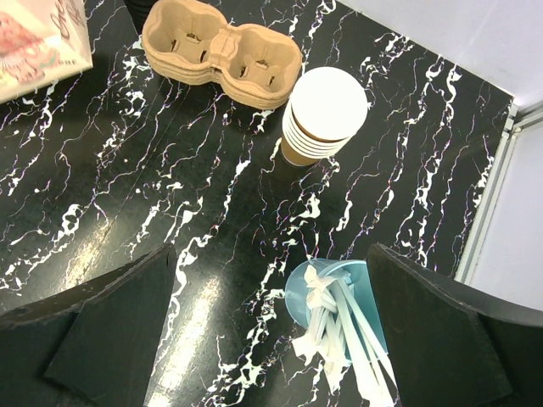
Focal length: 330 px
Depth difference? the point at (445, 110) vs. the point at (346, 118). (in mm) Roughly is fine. ~201 mm.
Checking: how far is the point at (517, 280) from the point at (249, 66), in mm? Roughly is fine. ~508 mm.
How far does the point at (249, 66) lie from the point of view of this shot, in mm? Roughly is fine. ~503 mm.
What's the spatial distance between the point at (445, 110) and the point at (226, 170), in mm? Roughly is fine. ~395 mm.
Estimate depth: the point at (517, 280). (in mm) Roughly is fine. ~479 mm.
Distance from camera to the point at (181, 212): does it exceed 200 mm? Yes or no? Yes.
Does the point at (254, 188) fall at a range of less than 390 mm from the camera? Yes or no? No.
